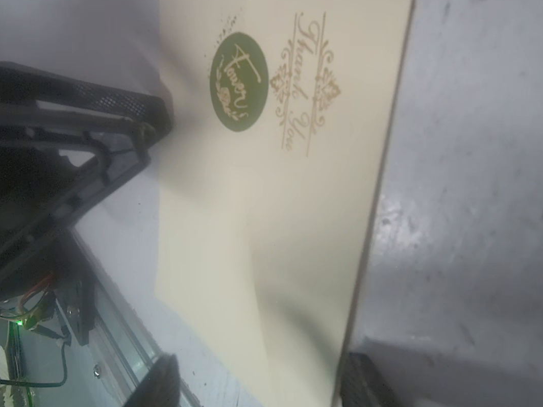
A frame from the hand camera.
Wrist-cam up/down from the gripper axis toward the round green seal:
up
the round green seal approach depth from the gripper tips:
5 centimeters
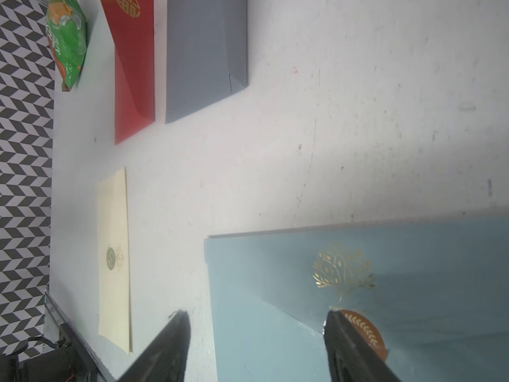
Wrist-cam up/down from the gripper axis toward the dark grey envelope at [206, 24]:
up
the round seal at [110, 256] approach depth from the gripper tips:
17 centimeters
